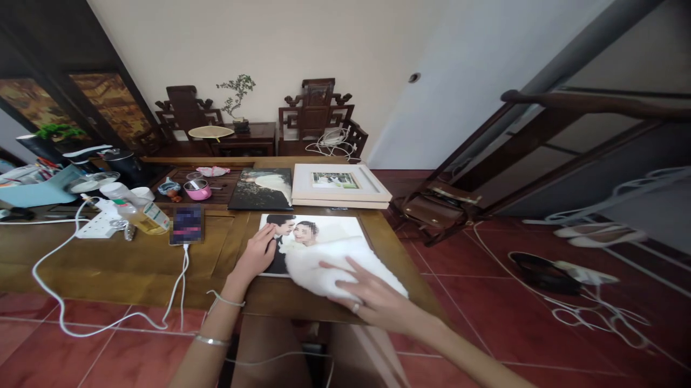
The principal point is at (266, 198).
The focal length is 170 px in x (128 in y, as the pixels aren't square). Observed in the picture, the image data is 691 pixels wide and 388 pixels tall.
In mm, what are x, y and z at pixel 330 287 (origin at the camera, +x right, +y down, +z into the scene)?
(96, 178, 259)

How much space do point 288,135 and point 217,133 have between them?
0.676 meters

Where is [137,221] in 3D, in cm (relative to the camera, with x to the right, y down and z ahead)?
(-32.7, 7.9, 43.6)

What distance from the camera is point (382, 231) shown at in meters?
0.435

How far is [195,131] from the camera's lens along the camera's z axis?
119.1cm

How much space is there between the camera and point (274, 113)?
1418 millimetres

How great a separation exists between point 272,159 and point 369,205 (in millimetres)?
503

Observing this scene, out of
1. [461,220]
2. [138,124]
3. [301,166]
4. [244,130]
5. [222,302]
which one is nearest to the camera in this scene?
[222,302]

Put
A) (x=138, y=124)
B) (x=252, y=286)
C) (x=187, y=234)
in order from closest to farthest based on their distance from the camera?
1. (x=252, y=286)
2. (x=187, y=234)
3. (x=138, y=124)

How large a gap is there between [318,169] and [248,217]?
354 mm

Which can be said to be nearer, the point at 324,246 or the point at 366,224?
the point at 324,246

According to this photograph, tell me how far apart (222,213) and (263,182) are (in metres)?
0.208

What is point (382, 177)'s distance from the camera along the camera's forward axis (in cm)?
227.9

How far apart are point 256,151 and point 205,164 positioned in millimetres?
637

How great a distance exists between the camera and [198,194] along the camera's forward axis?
603 millimetres

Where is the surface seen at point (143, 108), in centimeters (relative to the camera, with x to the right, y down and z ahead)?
(-99.4, -95.8, 138.7)

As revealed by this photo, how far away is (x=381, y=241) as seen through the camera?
413mm

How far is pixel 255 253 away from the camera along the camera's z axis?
1.147ft

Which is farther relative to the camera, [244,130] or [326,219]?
[244,130]

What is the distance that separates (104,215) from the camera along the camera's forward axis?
1.707 feet

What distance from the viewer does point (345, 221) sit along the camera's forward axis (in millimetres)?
455

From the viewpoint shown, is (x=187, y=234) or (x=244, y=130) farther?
(x=244, y=130)

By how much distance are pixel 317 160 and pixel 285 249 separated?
1.893ft
